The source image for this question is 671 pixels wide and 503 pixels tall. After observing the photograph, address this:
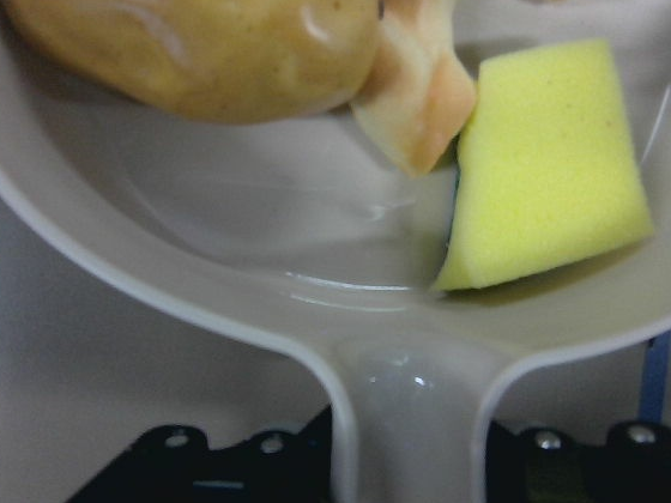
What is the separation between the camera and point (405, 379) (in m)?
0.121

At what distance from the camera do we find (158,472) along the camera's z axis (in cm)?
9.6

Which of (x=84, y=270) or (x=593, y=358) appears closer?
(x=84, y=270)

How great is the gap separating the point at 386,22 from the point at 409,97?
0.022 m

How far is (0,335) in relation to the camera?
0.181 metres

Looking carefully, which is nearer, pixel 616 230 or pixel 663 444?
pixel 663 444

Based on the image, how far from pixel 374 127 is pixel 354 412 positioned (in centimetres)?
9.4

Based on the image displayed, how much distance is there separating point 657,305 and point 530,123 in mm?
63

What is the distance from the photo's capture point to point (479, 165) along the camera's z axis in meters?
0.167

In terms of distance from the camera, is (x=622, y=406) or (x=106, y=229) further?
(x=622, y=406)

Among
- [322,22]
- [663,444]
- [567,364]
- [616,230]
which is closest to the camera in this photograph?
[663,444]

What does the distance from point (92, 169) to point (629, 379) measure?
20.1 centimetres

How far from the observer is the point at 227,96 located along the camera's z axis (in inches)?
5.60

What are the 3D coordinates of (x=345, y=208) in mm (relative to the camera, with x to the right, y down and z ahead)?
(3, -14, 187)

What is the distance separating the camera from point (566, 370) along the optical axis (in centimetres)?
20.4

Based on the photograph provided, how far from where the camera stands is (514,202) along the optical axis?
0.165 m

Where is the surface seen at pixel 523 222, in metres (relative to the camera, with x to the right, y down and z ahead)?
(0.056, -0.009, 0.165)

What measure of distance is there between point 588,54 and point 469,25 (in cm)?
4.2

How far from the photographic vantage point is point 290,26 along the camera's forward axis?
13.3 cm

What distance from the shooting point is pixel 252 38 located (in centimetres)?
13.3

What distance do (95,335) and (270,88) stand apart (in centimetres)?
10.1

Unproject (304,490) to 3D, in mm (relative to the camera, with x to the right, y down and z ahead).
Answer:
(-5, 41, 97)

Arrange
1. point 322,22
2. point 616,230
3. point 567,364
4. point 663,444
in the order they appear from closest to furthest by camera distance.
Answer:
point 663,444
point 322,22
point 616,230
point 567,364
